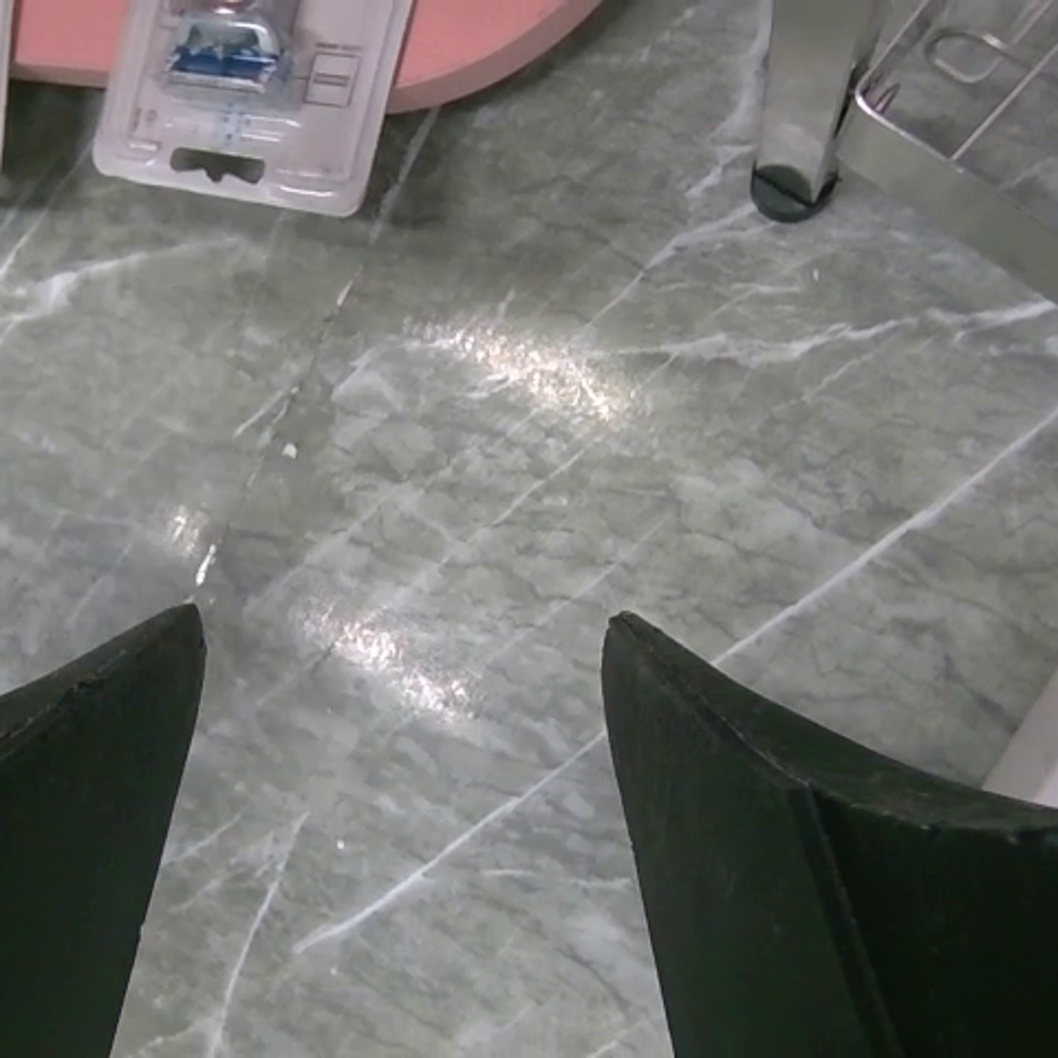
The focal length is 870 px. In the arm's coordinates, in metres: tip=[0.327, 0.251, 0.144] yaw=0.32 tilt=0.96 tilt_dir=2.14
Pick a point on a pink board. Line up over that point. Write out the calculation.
Pink board: at (466, 45)
Where the gripper would land: (554, 600)
Offset right in the picture ≈ -0.018 m
Offset up in the picture ≈ 0.165 m
Picture right, in the arm's axes = (cos(yaw), sin(yaw)) = (cos(0.32), sin(0.32)) = (0.949, 0.315)
Picture up, in the arm's axes = (-sin(yaw), cos(yaw)) = (-0.315, 0.949)
Move = offset right · picture right + offset up · picture up = -0.018 · (0.949, 0.315) + 0.165 · (-0.315, 0.949) = (-0.069, 0.151) m
Target = tip + move = (0.327, 0.251) + (-0.069, 0.151) = (0.258, 0.402) m
Length of the move = √((-0.069)² + 0.151²) = 0.166 m
Lined up to begin with (within 0.02 m)? 0.166 ≥ 0.02, so no
